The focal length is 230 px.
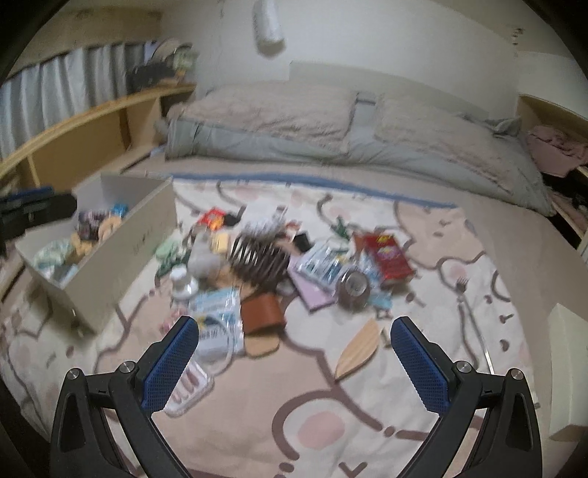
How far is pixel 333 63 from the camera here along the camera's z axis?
823mm

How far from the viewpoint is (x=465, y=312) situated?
28.1cm

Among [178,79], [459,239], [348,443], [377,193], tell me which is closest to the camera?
[348,443]

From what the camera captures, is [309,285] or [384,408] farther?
[309,285]

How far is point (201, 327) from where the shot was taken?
0.834 feet

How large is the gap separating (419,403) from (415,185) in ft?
2.22

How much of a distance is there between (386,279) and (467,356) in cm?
17.1

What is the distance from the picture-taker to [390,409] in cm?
19.1

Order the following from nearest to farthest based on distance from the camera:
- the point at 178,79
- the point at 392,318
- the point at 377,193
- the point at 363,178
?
the point at 392,318 → the point at 377,193 → the point at 363,178 → the point at 178,79

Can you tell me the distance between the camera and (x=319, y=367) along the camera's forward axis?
9.27 inches

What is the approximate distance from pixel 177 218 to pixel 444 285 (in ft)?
1.83

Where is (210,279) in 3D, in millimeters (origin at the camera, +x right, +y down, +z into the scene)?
(-122, 38, 308)

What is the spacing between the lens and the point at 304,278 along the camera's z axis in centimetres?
32.1

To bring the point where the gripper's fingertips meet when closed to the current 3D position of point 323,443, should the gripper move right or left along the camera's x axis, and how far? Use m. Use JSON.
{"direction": "right", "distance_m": 0.027}

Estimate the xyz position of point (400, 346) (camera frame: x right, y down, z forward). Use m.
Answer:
(0.050, 0.045, 0.094)

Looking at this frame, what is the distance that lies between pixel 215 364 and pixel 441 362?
0.24 m

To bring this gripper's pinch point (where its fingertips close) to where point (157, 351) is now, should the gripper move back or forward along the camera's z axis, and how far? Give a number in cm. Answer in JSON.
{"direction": "back", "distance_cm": 5.7}

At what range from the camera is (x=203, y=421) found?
0.17m

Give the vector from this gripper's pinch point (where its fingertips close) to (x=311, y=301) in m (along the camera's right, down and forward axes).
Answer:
(0.020, 0.028, 0.167)

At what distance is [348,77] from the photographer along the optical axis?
0.86 m

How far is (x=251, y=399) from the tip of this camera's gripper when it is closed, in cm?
14.7

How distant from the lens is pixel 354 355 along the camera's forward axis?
0.23 m

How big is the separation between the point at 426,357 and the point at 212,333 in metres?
0.24

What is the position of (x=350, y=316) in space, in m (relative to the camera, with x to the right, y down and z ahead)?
(0.074, 0.085, 0.291)

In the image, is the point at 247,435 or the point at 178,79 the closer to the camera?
the point at 247,435

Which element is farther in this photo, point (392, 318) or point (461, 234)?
point (461, 234)

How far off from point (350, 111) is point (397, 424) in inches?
38.94
